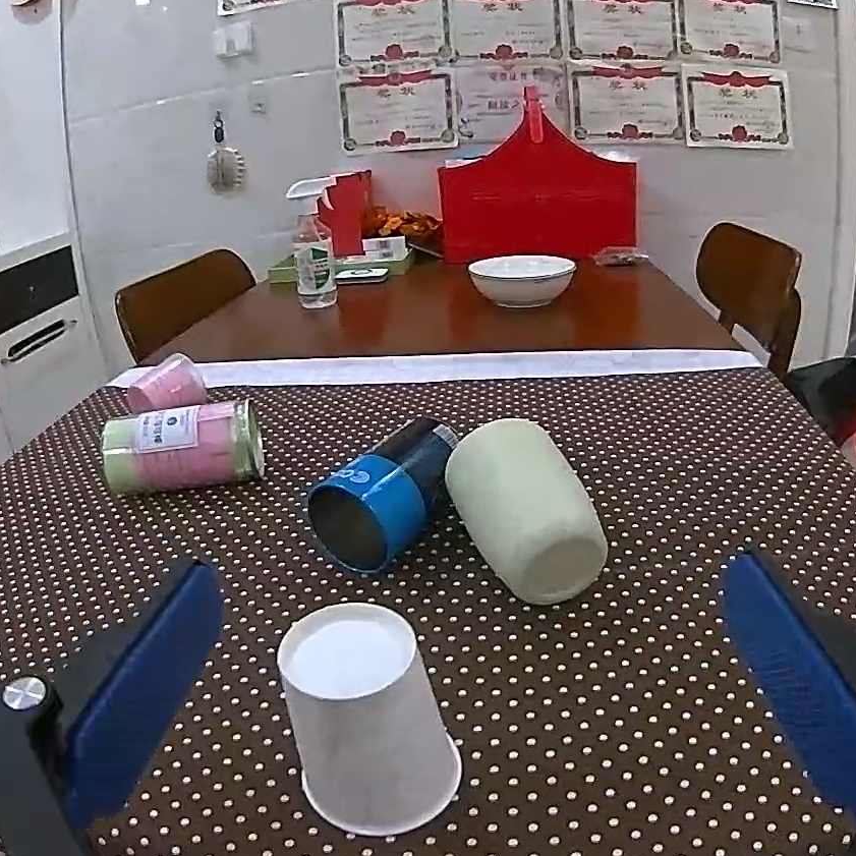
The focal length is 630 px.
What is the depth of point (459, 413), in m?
0.61
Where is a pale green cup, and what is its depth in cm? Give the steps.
Location: (526, 508)
Edge pixels: (474, 544), (578, 479)
Size in pixels = sqrt((578 - 474)^2 + (544 - 479)^2) = 123 px
Physical size ≈ 7.1 cm
Distance from the camera = focal length * physical size / size in pixels = 630 * 7.1 / 123 = 36.4 cm
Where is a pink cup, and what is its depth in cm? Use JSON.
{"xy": [165, 383], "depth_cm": 59.7}
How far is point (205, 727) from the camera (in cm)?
26.6
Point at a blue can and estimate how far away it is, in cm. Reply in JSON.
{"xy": [384, 493], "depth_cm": 37.2}
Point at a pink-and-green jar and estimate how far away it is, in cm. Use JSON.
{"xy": [185, 447], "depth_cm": 46.2}
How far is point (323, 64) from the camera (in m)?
1.34
